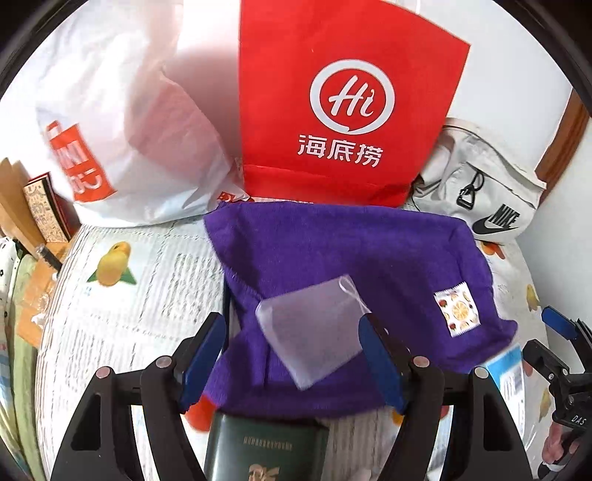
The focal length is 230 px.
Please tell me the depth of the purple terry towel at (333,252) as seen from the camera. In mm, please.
Roughly 259 millimetres
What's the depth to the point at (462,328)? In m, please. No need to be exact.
Roughly 0.21 metres
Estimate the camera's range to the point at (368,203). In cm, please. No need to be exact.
Roughly 29 centimetres
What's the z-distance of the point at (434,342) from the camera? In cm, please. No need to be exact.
Roughly 21 centimetres
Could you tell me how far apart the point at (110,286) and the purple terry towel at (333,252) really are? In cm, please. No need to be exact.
Roughly 27 centimetres
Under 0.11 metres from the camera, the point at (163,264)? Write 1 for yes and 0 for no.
0
